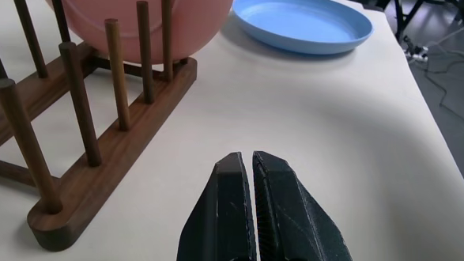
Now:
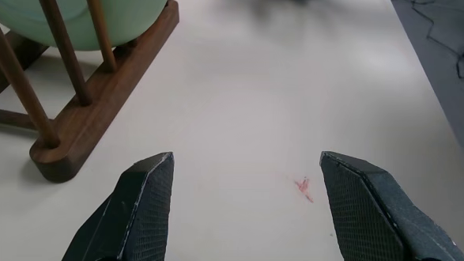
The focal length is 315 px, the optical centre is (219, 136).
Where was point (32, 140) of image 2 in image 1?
[34, 200]
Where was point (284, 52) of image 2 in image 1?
[305, 122]
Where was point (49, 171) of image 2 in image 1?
[45, 239]
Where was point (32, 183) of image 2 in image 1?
[25, 250]
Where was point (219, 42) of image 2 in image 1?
[238, 106]
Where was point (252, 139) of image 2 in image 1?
hidden
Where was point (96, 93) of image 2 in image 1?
[107, 154]
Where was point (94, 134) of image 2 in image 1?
[99, 198]
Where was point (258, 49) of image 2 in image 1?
[277, 116]
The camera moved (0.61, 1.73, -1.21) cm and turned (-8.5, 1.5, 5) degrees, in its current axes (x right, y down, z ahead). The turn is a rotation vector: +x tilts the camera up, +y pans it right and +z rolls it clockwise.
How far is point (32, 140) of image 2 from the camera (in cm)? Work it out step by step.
In image 1: (34, 200)
Lens distortion: small
Without the rotation = (34, 200) rotated by (8.5, -1.5, -5) degrees = (31, 169)
Shift in y = 169 - 140 = 29 px
Pixels from centre = 169 - 136 = 33 px
Depth = (focal length * move down - pixels from centre * move ahead) / shift = (315 * 1.73 - 33 * (-1.21)) / 29 = (544.95 - (-39.93)) / 29 = 584.88 / 29 = 20.2 cm
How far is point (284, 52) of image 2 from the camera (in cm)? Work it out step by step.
In image 1: (305, 122)
Lens distortion: small
Without the rotation = (305, 122) rotated by (8.5, -1.5, -5) degrees = (294, 68)
Shift in y = 68 - 52 = 16 px
Pixels from centre = 68 - 136 = -68 px
Depth = (focal length * move down - pixels from centre * move ahead) / shift = (315 * 1.73 - (-68) * (-1.21)) / 16 = (544.95 - 82.28) / 16 = 462.67 / 16 = 28.9 cm
